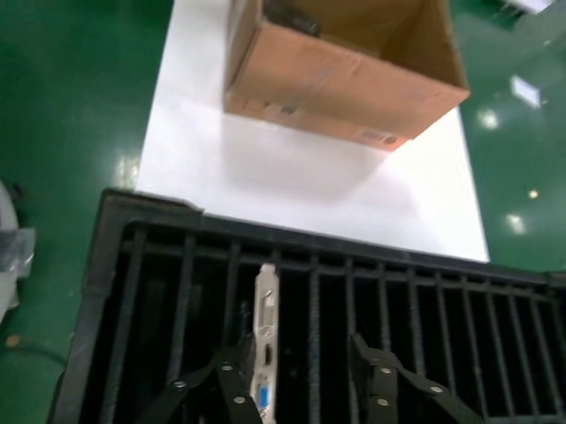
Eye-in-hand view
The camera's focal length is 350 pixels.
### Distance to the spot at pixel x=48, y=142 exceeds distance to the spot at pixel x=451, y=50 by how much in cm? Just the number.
55

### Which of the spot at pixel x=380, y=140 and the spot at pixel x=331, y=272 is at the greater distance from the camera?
spot at pixel x=380, y=140

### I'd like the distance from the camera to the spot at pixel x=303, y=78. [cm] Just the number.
44

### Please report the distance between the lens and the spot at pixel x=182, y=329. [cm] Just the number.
26

